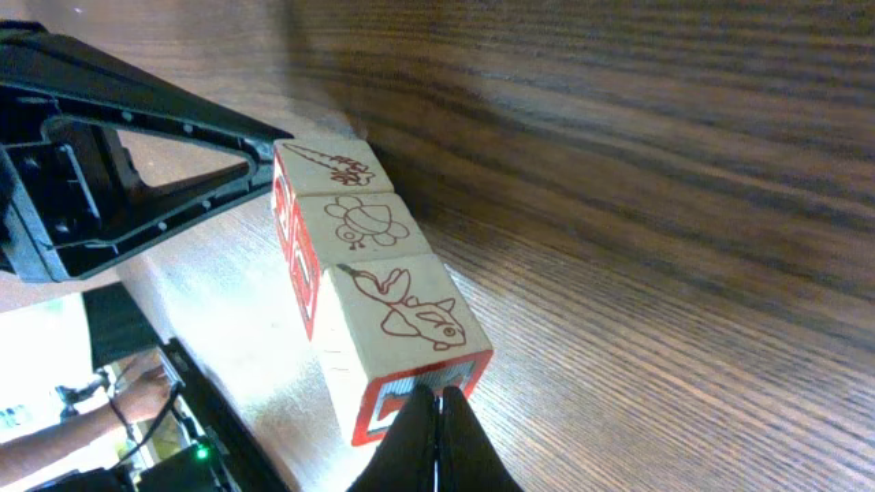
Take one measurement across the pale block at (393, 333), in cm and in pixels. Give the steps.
Actual size ≈ 3.7 cm
Edge pixels: (323, 368), (464, 299)
Size in pixels = √((464 − 323)² + (368 − 299)²) = 157 px
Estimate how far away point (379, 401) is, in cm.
9.0
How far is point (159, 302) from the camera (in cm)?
55.7
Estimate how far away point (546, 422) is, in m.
0.130
